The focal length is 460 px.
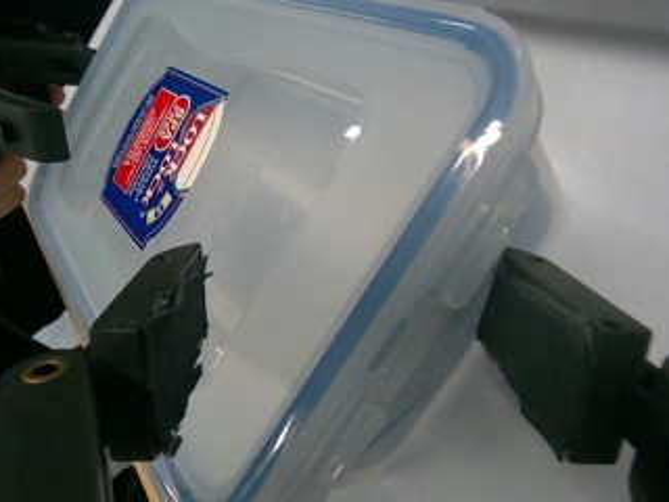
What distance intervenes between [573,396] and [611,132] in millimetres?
95

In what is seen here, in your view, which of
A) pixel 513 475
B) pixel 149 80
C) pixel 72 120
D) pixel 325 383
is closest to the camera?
pixel 325 383

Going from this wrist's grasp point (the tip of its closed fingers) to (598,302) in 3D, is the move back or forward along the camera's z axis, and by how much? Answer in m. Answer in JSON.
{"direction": "back", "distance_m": 0.038}

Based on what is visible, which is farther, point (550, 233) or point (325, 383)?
point (550, 233)

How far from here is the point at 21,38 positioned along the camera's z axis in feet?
0.751

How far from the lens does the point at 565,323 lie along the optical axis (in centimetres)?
7.2

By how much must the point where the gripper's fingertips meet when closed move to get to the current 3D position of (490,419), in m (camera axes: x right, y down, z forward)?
(0.043, 0.041, 0.019)

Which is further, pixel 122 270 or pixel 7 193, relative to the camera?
pixel 7 193

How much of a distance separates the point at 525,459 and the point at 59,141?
7.60 inches

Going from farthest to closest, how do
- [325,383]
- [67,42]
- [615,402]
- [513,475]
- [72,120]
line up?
1. [67,42]
2. [72,120]
3. [513,475]
4. [325,383]
5. [615,402]

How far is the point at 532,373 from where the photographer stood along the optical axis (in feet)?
0.265

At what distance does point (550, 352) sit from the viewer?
75 mm

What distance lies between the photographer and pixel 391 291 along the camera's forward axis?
86 mm

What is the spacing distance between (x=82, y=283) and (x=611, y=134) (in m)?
0.174

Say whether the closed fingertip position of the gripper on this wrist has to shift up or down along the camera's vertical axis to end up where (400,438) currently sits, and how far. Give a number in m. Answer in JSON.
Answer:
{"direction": "down", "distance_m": 0.053}

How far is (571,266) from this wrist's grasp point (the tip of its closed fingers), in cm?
6.7

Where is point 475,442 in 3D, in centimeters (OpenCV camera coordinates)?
(4.0, 5.5, 13.2)

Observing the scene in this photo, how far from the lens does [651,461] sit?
64 millimetres

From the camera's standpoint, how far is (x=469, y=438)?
0.134 metres

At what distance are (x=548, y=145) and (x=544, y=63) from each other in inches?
1.15

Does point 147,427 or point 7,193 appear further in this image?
point 7,193

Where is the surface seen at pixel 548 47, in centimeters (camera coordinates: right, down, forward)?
(6.9, -6.6, 15.1)

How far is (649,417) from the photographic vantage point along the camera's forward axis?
2.55 inches

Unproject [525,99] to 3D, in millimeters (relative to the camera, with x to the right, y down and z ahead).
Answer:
(34, -27, 84)

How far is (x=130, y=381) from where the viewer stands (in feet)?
0.223

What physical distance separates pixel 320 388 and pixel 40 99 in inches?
9.32

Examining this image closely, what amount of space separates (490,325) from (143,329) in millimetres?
66
